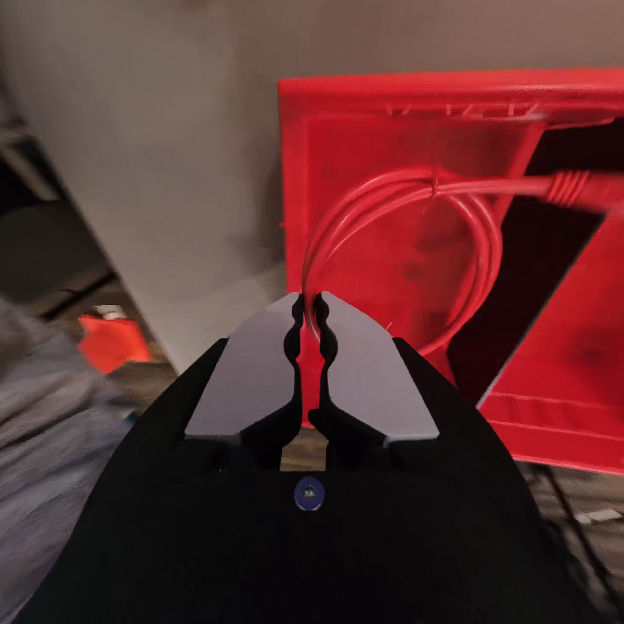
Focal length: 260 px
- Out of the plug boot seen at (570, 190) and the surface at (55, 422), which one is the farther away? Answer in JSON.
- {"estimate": "surface at (55, 422)"}
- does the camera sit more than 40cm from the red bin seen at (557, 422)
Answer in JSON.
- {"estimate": false}
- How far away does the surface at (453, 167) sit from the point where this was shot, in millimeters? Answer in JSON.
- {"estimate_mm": 176}
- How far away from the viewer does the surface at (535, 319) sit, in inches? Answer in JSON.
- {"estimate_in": 5.7}
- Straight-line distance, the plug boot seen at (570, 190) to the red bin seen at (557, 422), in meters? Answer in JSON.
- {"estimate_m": 0.200}
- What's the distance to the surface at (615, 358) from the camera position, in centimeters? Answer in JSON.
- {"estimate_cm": 22.7}
